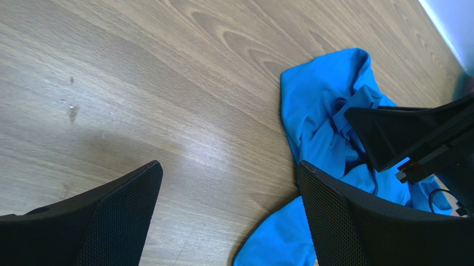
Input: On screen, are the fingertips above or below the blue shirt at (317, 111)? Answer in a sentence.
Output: The fingertips appear below the blue shirt at (317, 111) in the shot.
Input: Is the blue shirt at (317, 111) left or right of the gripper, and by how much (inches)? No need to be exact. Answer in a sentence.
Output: To be in line with the blue shirt at (317, 111), the fingertips should slide 4 in right.
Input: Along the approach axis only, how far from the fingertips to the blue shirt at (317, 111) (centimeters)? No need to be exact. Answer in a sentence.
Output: Along where the gripper points, the separation between its tips and the blue shirt at (317, 111) is 13 cm.
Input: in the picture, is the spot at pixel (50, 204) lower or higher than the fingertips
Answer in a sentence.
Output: In the picture, the spot at pixel (50, 204) appears lower than the fingertips.
